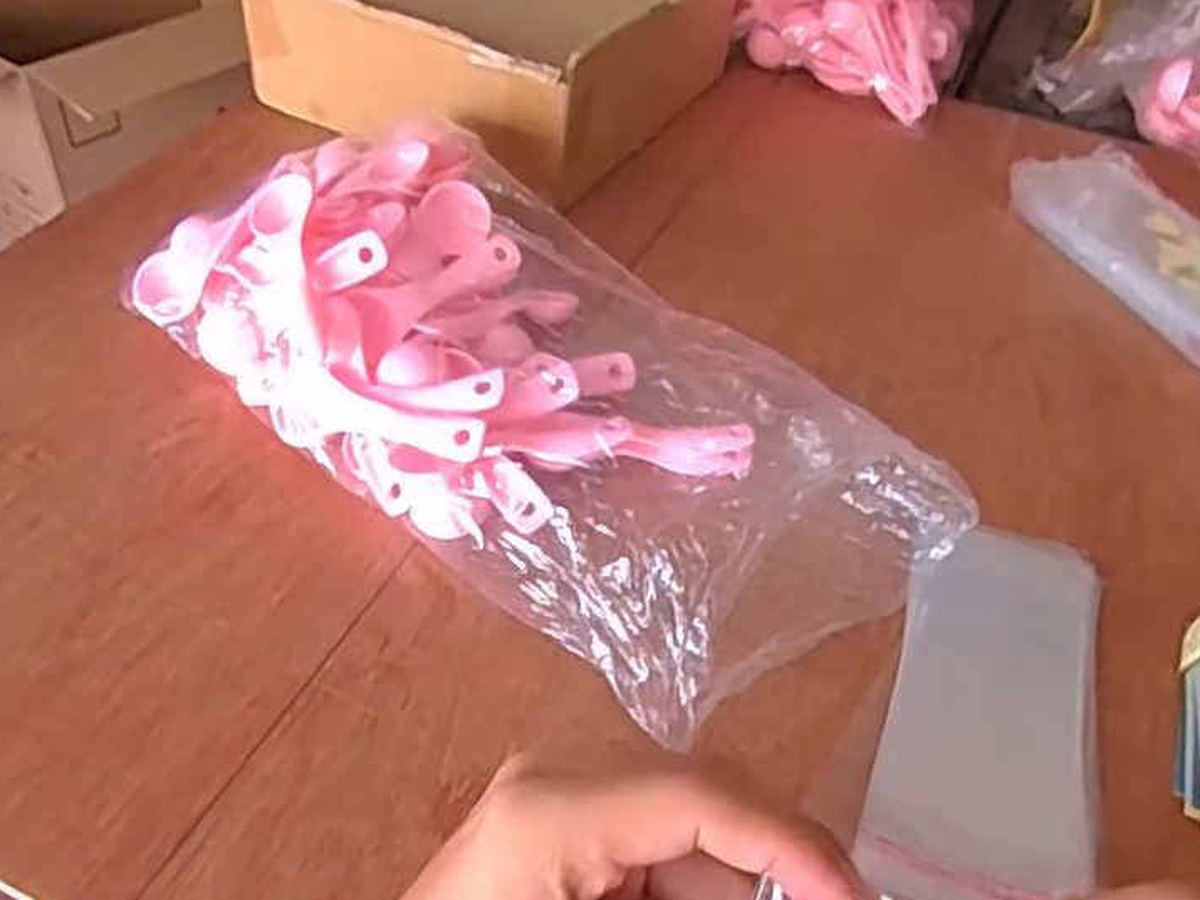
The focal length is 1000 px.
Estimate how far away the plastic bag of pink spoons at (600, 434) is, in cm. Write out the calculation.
Edges: (272, 164), (849, 628)
Real span ≈ 35.4 cm
Span in the image = √((849 - 272)² + (628 - 164)²) = 740 px
Distance = focal length × real span / span in the image = 1000 × 35.4 / 740 = 47.8 cm
